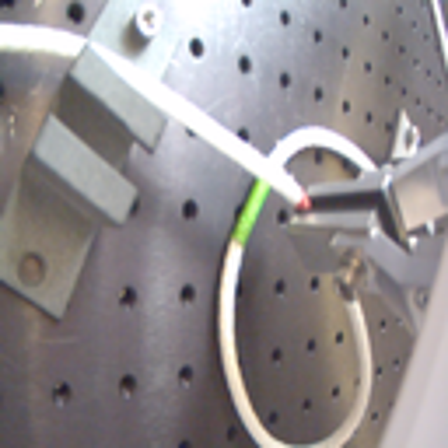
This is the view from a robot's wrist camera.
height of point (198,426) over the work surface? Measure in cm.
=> 0.0 centimetres
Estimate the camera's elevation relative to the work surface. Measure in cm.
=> 12.1 centimetres
